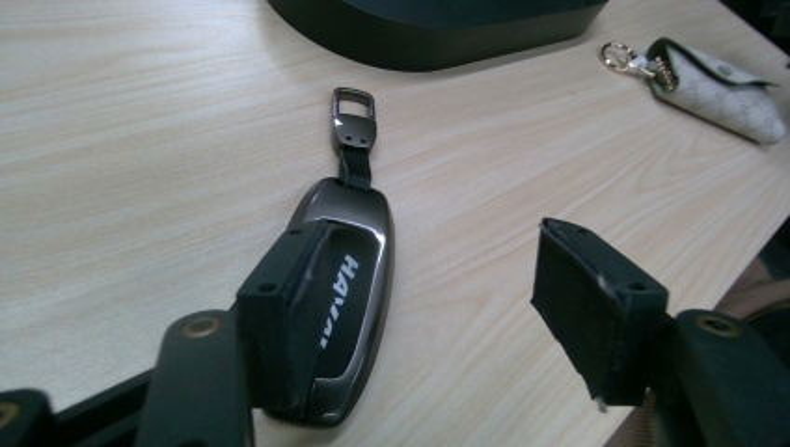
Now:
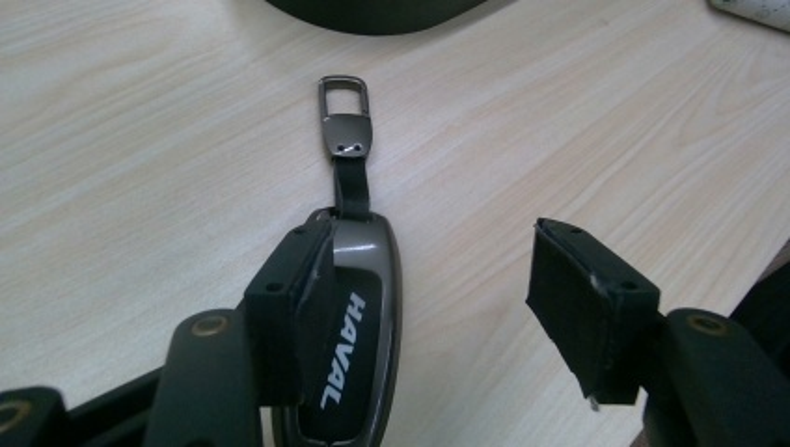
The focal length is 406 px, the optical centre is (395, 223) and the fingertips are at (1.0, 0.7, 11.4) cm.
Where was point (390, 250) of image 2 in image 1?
[387, 222]
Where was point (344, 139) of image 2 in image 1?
[352, 132]
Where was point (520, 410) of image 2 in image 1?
[499, 394]
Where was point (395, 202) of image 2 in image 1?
[391, 193]
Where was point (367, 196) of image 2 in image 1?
[370, 176]
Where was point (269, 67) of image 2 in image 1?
[291, 75]
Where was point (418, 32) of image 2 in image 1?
[420, 73]
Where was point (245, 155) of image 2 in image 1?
[261, 135]
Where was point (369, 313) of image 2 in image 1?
[362, 275]
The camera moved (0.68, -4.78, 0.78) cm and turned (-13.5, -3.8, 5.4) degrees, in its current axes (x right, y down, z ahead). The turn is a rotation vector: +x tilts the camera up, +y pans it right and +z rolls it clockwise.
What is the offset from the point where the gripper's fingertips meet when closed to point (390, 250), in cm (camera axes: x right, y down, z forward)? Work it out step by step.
Match in image 1: (387, 222)
Lens distortion: small
With the camera's turn undone = (387, 222) rotated by (13.5, 3.8, -5.4) degrees = (410, 124)
Shift in y = 124 - 250 = -126 px
Pixels from centre = 124 - 223 = -99 px
Depth = (focal length * move down - pixels from centre * move ahead) / shift = (406 * (-4.78) - (-99) * 0.78) / (-126) = (-1940.68 - (-77.22)) / (-126) = -1863.46 / (-126) = 14.8 cm
Right of the camera = (x - centre x) * depth / focal length = (390 - 395) * 14.8 / 406 = -0.2 cm
Down from the camera = (y - centre y) * depth / focal length = (250 - 223) * 14.8 / 406 = 1.0 cm
Offset = (right, down, depth) - fingertips = (-0.2, 1.0, 14.8) - (1.0, 0.7, 11.4) = (-1.2, 0.3, 3.4) cm
Between the fingers? no
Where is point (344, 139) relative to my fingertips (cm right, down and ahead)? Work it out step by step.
Match in image 1: (352, 132)
Lens distortion: small
With the camera's turn undone = (352, 132) rotated by (13.5, 3.8, -5.4) degrees = (363, 29)
Shift in y = 29 - 139 = -110 px
Pixels from centre = 29 - 223 = -194 px
Depth = (focal length * move down - pixels from centre * move ahead) / shift = (406 * (-4.78) - (-194) * 0.78) / (-110) = (-1940.68 - (-151.32)) / (-110) = -1789.36 / (-110) = 16.3 cm
Right of the camera = (x - centre x) * depth / focal length = (344 - 395) * 16.3 / 406 = -2.0 cm
Down from the camera = (y - centre y) * depth / focal length = (139 - 223) * 16.3 / 406 = -3.4 cm
Offset = (right, down, depth) - fingertips = (-2.0, -3.4, 16.3) - (1.0, 0.7, 11.4) = (-3.0, -4.1, 4.9) cm
Between the fingers? no
